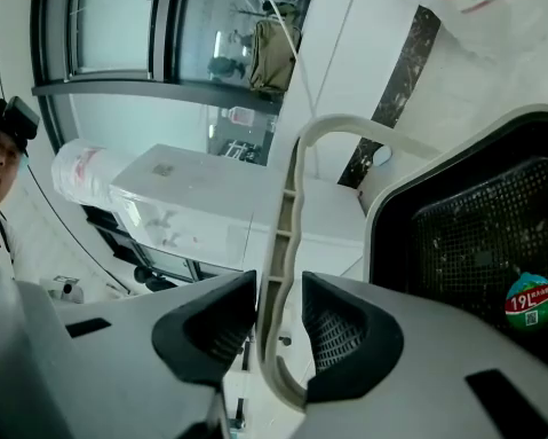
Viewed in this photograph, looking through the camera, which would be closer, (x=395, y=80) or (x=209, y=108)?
(x=395, y=80)

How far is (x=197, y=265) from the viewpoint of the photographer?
2314mm

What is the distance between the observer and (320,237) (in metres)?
0.47

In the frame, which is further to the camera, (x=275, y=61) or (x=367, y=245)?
(x=275, y=61)

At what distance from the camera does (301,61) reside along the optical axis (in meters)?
0.37

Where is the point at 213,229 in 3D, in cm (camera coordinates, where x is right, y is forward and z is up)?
(-17.2, 48.3, -3.2)

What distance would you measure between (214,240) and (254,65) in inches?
23.86

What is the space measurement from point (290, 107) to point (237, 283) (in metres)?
0.63

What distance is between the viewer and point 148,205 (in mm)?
430

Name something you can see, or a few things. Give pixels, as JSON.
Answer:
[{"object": "handle", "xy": [283, 201]}]

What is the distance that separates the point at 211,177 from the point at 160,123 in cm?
67.6

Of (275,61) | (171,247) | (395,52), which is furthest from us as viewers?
(171,247)

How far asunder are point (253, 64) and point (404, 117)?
0.55 metres

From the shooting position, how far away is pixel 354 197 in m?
0.64

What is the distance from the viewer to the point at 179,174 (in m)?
0.50

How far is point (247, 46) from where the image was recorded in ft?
1.86

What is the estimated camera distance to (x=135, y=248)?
7.066 ft

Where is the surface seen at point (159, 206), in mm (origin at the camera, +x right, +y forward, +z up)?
(-315, 431, 26)
